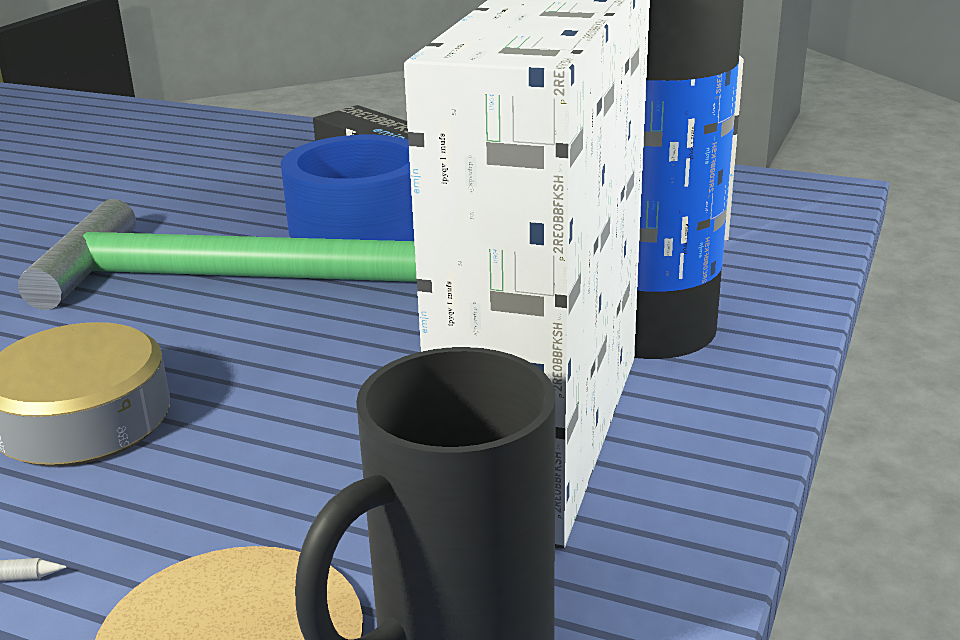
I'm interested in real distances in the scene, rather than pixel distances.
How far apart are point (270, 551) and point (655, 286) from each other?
9.38 inches

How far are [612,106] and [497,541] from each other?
186 millimetres

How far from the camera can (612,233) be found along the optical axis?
0.481m

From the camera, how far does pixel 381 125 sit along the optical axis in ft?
2.749

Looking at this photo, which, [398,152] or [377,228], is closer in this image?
[377,228]

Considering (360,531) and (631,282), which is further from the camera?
(631,282)

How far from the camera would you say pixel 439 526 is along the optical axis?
0.351m

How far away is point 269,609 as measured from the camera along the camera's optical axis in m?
0.426

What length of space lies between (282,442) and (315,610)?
0.196m

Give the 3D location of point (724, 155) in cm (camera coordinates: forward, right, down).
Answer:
(55.6, 12.2, -8.2)

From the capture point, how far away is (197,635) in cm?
41.5

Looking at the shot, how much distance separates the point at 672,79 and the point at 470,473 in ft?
0.847

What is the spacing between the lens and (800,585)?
1.459 m

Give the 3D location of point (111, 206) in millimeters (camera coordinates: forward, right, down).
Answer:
(737, -243, -75)

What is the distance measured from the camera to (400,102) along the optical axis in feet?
11.143

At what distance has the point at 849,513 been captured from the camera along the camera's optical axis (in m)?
1.588
